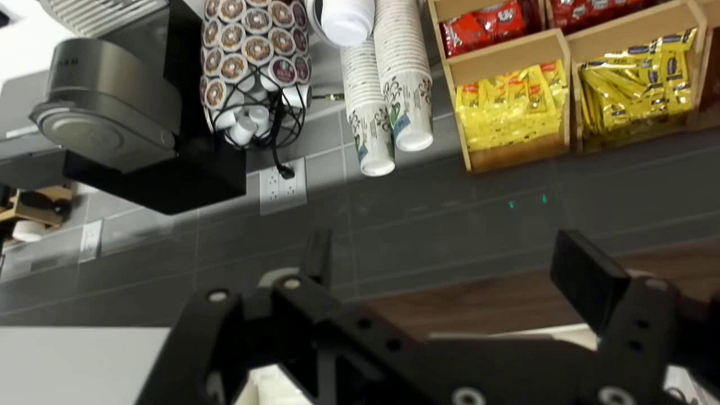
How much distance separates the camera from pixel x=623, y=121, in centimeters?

In camera coordinates, pixel x=623, y=121 has a depth of 65.3 centimeters.

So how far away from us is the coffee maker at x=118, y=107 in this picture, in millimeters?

The coffee maker at x=118, y=107 appears at a camera distance of 565 millimeters.

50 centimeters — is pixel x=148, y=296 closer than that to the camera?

no

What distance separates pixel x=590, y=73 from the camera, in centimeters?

Pixel x=590, y=73 is at a depth of 60.0 centimeters.

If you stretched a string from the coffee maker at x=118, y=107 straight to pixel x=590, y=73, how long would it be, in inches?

As the crow flies, the coffee maker at x=118, y=107 to pixel x=590, y=73 is 26.3 inches.

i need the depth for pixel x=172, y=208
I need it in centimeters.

In camera coordinates, pixel x=172, y=208 has a depth of 82.2 centimeters.

